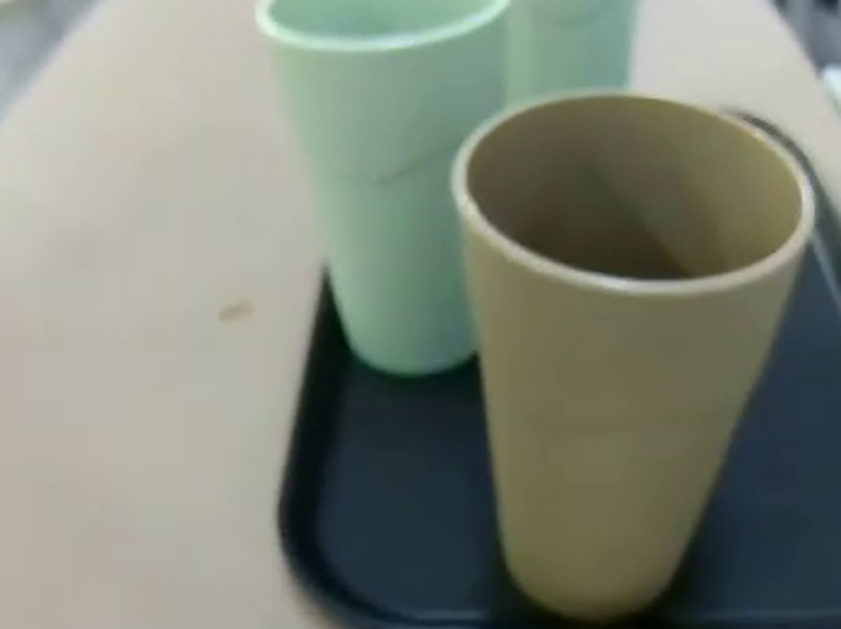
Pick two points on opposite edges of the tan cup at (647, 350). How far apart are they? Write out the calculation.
True size ≈ 7.4 cm
Endpoints: (484, 372), (775, 333)
Size in pixels = √((775 - 484)² + (372 - 333)²) = 294 px
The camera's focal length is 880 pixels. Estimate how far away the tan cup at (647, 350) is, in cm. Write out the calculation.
Distance from the camera = focal length × true size / size in pixels = 880 × 7.4 / 294 = 22.1 cm
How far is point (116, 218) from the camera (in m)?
0.486
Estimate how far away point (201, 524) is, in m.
0.342
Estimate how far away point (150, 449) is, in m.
0.370
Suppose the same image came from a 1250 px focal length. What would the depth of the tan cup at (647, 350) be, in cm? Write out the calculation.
Distance from the camera = focal length × true size / size in pixels = 1250 × 7.4 / 294 = 31.5 cm
